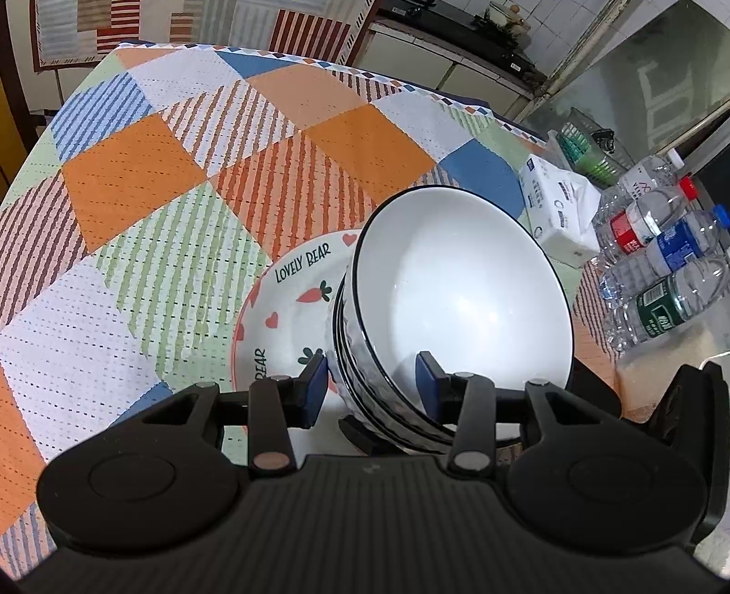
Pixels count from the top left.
Prompt: Next: the tissue pack located at column 558, row 210 or the patchwork tablecloth located at column 181, row 182, which is closer to the camera?
Response: the patchwork tablecloth

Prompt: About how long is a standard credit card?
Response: About 8.6 cm

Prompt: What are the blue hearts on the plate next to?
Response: The hearts on the plate are red or pink, not blue, and they're near the lettering and strawberry designs.

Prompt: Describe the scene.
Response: A black gripper is over a table covered with a colourful patchwork cloth. In front of it, a white bowl with a dark rim is tilted on its side on a decorated white plate. Several plastic bottles and a white pack are at the right, with a kitchen counter in the background.

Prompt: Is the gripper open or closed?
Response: The gripper's fingers are open, with a gap between them.

